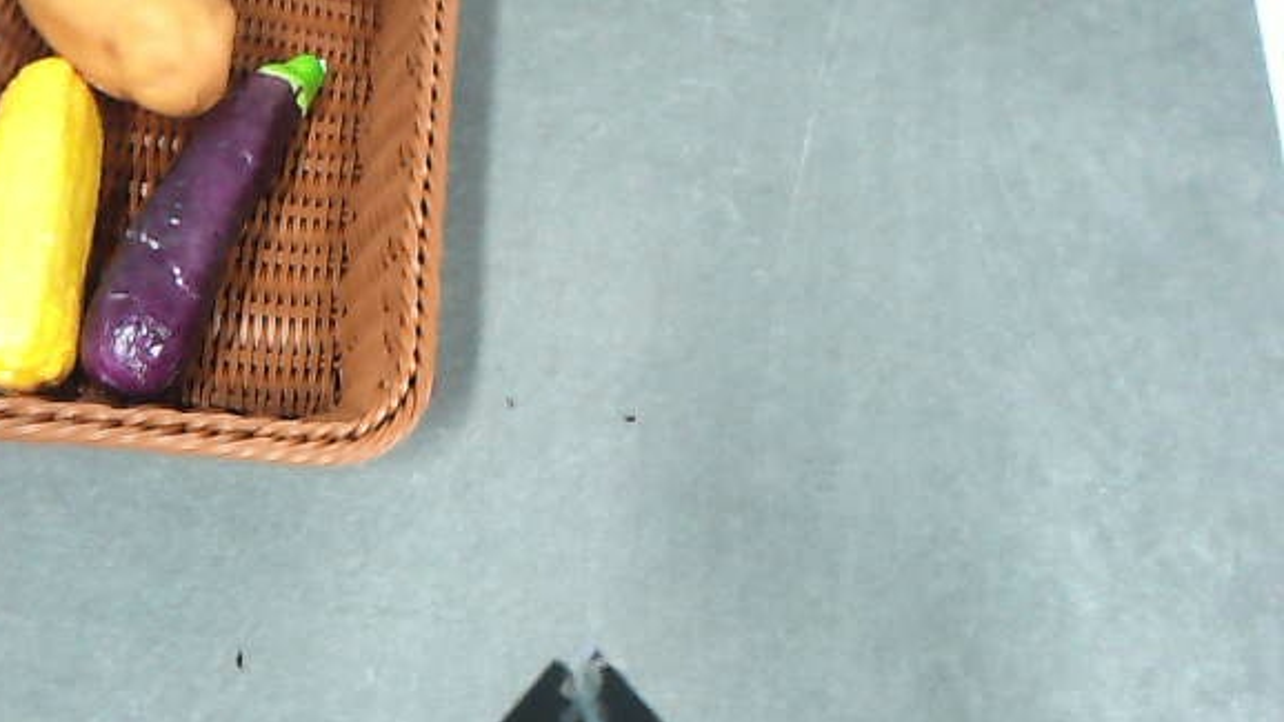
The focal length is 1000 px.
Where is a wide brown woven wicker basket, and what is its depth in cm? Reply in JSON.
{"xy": [314, 372], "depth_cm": 40.6}
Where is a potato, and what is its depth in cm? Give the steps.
Pixel: (145, 29)
Edge pixels: (45, 39), (232, 39)
Span in the image = 232 - 45 = 187 px
True span ~ 6.8 cm
Depth = focal length * true span / span in the image = 1000 * 6.8 / 187 = 36.4 cm
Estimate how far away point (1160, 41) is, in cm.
60.7
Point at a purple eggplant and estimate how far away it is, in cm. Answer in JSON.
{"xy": [152, 307], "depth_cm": 35.3}
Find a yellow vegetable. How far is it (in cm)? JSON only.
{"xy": [12, 316], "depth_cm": 33.7}
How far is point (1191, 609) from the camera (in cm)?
47.9
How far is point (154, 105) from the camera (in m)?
0.382
